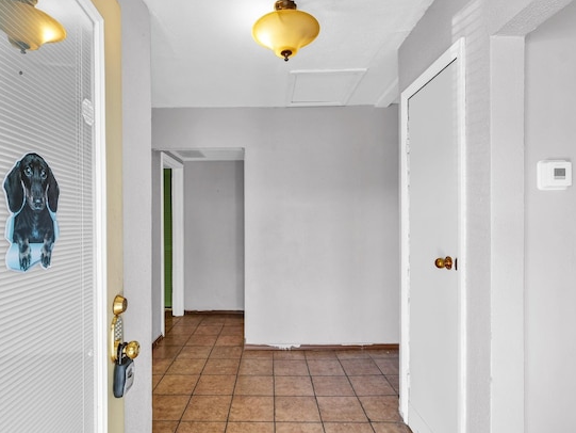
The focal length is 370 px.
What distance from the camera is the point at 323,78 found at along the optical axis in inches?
113

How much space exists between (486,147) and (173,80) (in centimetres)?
235

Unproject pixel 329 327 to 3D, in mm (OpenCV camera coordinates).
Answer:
(398, 1082, 3589)

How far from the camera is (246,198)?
3.53 m

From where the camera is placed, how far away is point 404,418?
234 cm

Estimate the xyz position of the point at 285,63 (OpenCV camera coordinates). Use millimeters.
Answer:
(-19, -1080, 2604)

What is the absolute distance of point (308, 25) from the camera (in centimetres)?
180

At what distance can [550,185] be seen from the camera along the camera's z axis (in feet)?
4.73

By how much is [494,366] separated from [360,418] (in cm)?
124

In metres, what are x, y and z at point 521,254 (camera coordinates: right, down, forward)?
(0.87, 0.14, 1.42)

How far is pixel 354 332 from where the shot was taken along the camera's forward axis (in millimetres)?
3598

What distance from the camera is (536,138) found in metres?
1.47

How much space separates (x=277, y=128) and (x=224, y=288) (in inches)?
95.7

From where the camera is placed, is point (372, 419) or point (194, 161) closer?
point (372, 419)

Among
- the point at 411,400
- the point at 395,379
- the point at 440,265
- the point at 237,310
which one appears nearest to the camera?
the point at 440,265

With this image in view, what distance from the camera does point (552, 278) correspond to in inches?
58.4

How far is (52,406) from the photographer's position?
735mm

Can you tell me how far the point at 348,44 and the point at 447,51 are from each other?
2.57 feet

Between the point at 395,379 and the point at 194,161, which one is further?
the point at 194,161

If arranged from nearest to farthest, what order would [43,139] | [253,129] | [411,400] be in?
[43,139]
[411,400]
[253,129]

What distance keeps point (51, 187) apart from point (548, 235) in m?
1.67

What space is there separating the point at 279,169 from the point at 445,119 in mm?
1946

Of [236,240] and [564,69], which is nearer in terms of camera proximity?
[564,69]
